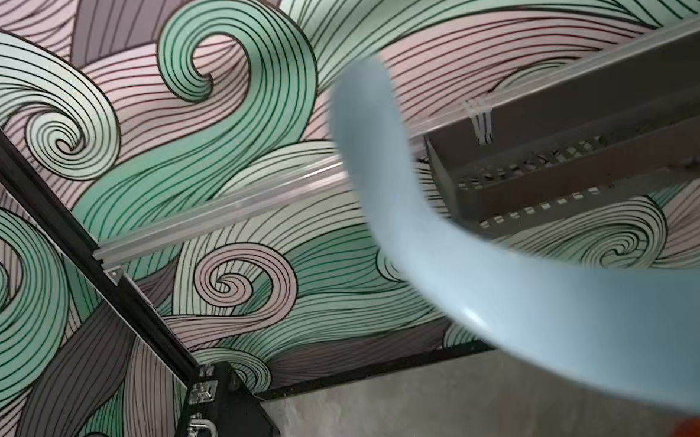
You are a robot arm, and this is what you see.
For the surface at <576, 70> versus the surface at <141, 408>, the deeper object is the surface at <141, 408>.
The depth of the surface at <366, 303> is 67.7 cm.
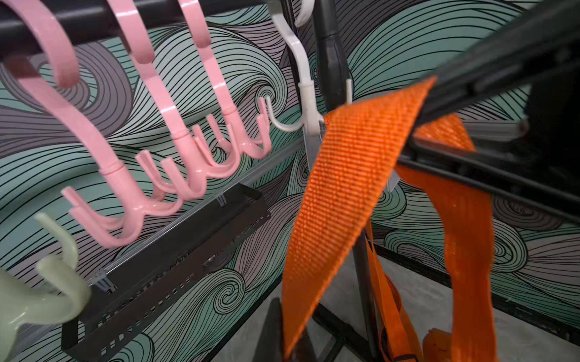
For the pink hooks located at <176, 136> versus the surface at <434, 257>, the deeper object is the surface at <434, 257>.
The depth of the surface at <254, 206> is 49.8 cm.
